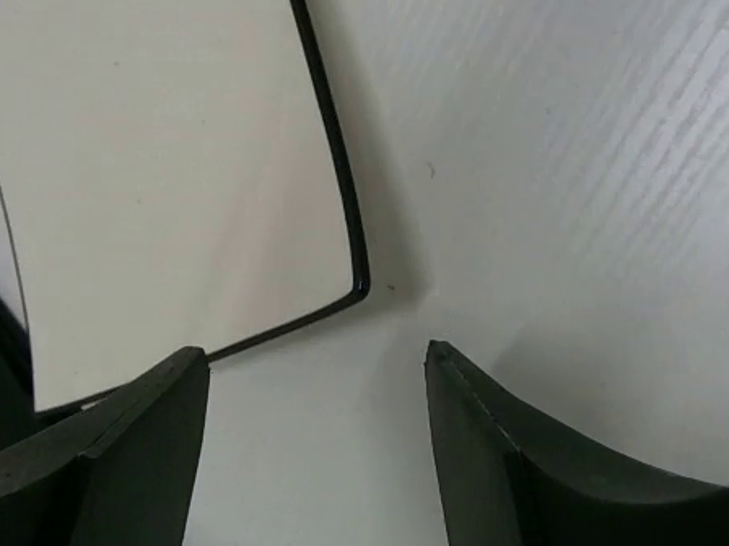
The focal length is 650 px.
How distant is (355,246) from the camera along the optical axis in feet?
0.63

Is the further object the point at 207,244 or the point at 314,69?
the point at 207,244

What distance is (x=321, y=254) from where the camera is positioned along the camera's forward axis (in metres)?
0.20

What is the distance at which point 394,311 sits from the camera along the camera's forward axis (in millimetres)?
191

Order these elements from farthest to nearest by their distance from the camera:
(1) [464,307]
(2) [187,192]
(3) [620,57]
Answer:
1. (2) [187,192]
2. (1) [464,307]
3. (3) [620,57]

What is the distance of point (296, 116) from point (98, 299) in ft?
0.49

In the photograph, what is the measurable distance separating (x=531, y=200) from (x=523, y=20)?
44 millimetres

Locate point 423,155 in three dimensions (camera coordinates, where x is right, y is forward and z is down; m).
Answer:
(0.016, 0.178, -0.033)

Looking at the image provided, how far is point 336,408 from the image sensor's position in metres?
0.21

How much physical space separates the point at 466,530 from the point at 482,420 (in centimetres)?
2.2

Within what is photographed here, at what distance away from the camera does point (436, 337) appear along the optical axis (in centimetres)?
18.3

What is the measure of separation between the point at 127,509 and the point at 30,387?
284 millimetres

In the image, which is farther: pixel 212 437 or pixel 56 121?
pixel 56 121

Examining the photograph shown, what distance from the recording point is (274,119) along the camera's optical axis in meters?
0.21

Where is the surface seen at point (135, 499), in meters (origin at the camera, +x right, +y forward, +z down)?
(-0.034, 0.094, 0.034)

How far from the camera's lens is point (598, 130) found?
0.15 meters

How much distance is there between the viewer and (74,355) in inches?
12.36

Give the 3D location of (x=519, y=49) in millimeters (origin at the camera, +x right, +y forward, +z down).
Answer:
(38, 158, -55)

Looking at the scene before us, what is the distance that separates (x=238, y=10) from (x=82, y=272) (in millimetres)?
151

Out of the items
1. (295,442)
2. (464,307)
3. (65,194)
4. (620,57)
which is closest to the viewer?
(620,57)

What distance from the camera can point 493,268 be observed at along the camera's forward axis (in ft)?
0.56

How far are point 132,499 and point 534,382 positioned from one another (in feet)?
0.35

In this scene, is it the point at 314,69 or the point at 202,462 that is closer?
the point at 314,69
